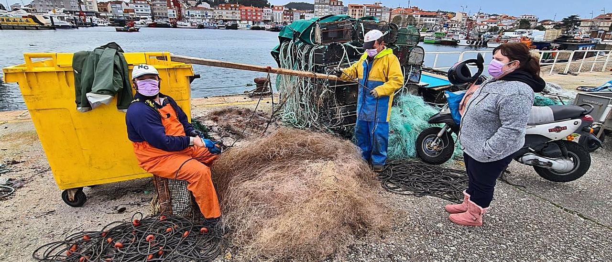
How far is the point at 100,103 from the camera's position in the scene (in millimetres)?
2352

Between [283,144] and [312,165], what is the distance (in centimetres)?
47

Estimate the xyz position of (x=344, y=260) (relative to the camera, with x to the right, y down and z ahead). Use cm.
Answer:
(28, 95, 219)

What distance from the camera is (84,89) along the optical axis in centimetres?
233

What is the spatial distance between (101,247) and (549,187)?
4331 mm

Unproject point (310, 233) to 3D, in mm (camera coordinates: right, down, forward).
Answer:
(34, 757, 2201)

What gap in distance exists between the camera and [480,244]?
7.86ft

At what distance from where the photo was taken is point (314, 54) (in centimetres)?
397

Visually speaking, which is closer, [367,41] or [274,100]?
[367,41]

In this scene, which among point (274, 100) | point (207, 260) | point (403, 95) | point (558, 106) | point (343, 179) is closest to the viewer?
point (207, 260)

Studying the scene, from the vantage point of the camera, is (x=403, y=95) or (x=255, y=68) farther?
(x=403, y=95)

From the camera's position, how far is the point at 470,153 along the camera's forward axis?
7.55ft

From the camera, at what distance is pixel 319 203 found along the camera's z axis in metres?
2.31

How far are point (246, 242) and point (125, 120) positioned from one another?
1498 millimetres

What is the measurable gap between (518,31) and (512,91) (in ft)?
287

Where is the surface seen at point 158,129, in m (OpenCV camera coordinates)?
(-1.11, -0.01, 2.22)

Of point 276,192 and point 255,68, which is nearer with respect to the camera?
point 276,192

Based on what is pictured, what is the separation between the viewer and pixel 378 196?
291 centimetres

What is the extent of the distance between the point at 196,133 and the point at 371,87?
6.31 feet

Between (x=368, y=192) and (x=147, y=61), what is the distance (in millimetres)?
2388

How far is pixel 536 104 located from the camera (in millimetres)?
4828

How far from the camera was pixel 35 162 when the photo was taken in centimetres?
356

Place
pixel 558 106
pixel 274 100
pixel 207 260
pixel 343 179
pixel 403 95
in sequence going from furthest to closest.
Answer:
1. pixel 274 100
2. pixel 403 95
3. pixel 558 106
4. pixel 343 179
5. pixel 207 260
